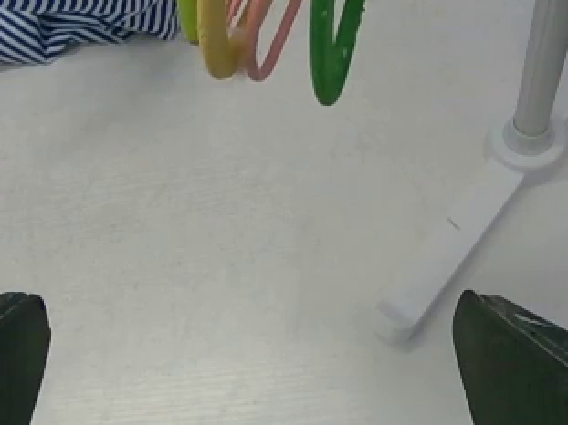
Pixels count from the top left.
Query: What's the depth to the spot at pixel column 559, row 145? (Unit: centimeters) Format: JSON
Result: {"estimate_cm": 53}
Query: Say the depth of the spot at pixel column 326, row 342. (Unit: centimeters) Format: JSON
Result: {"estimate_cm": 53}
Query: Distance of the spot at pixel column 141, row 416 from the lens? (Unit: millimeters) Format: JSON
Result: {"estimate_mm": 525}
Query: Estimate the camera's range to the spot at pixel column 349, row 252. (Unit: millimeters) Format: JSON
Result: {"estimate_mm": 553}
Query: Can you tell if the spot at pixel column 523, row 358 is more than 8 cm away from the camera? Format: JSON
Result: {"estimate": true}
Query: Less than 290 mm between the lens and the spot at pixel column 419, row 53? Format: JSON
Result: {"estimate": false}
